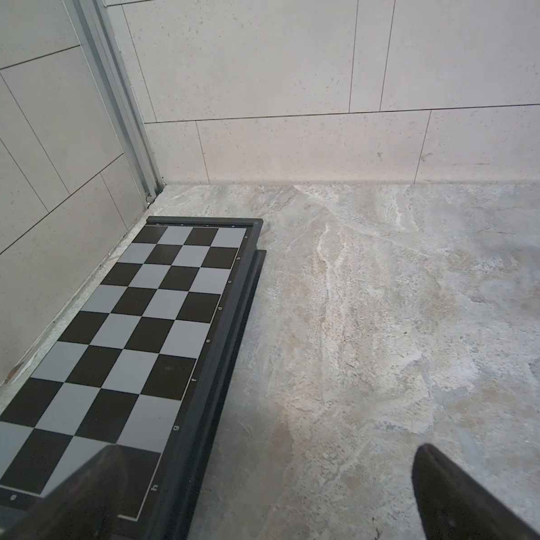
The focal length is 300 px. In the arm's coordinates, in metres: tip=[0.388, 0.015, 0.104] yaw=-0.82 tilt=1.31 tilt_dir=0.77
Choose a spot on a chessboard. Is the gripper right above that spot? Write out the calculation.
Chessboard: pixel (127, 385)
Spot straight below the gripper: (291, 521)
Offset right in the picture: about -0.093 m
Offset up in the picture: about 0.058 m
Picture right, in the arm's axes = (cos(yaw), sin(yaw)) = (cos(-0.82), sin(-0.82)) = (0.682, -0.731)
Picture up, in the arm's axes = (-sin(yaw), cos(yaw)) = (0.731, 0.682)
Move = offset right * picture right + offset up * picture up = -0.093 * (0.682, -0.731) + 0.058 * (0.731, 0.682) = (-0.021, 0.108) m
Target = tip + move = (0.388, 0.015) + (-0.021, 0.108) = (0.367, 0.123) m
Length of the move = sqrt((-0.021)^2 + 0.108^2) = 0.110 m
Lined up (within 0.02 m)? 0.110 >= 0.02, so no
